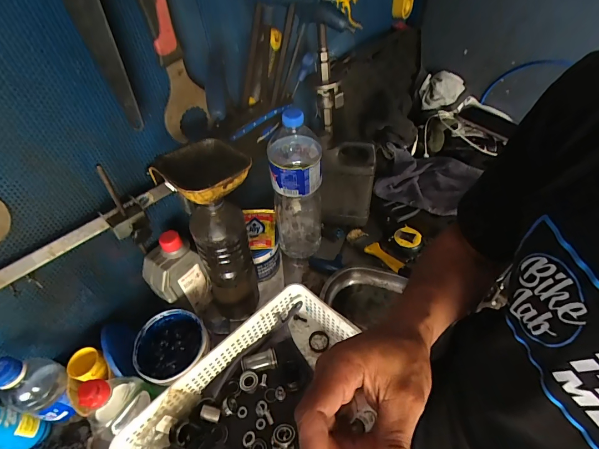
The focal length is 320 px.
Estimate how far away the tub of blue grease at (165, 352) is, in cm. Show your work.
Edges: (138, 375), (199, 318)
True span ≈ 12.7 cm
Span in pixels = √((199 − 138)² + (375 − 318)²) = 83 px
Distance = focal length × true span / span in pixels = 320 × 12.7 / 83 = 49.0 cm
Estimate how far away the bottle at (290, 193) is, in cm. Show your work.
Edges: (295, 107), (295, 260)
True span ≈ 27.7 cm
Span in pixels = 260 − 107 = 153 px
Distance = focal length × true span / span in pixels = 320 × 27.7 / 153 = 57.9 cm
